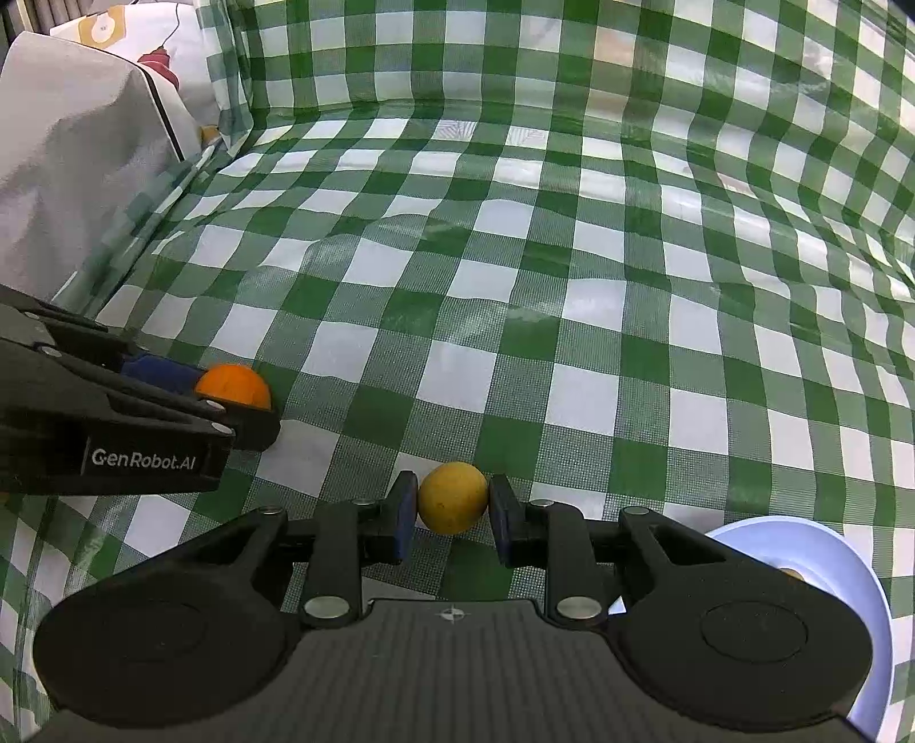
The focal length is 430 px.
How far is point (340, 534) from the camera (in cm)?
8.1
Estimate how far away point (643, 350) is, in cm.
20.2
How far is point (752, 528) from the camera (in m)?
0.13
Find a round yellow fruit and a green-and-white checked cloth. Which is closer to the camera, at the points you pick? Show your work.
Round yellow fruit: pixel (452, 491), depth ≈ 13.3 cm
Green-and-white checked cloth: pixel (595, 251), depth ≈ 23.8 cm
Comparison: 13.3 < 23.8
Closer: round yellow fruit
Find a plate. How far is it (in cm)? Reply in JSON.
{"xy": [799, 543], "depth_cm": 13.1}
